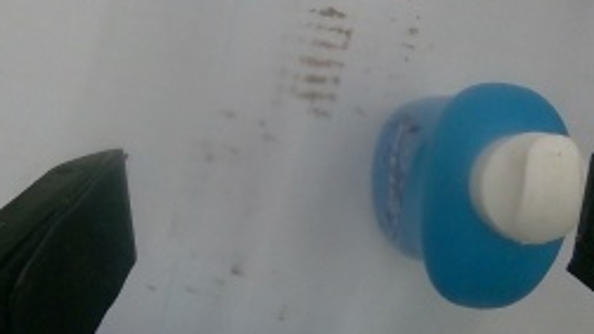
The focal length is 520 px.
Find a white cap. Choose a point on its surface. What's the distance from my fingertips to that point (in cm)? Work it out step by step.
Where the fingertips would meet: pixel (345, 171), depth ≈ 11.4 cm
White cap: pixel (528, 176), depth ≈ 14.2 cm
Ahead = object depth - fingertip depth = 14.2 - 11.4 = 2.8 cm
Right of the fingertips ≈ 5.4 cm
Down from the fingertips ≈ 0.3 cm
Straight-line distance = sqrt(ahead^2 + right^2 + down^2) = sqrt(2.8^2 + 5.4^2 + 0.3^2) = 6.1 cm
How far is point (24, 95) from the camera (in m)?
0.343
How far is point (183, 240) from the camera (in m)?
0.340
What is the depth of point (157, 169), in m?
0.341
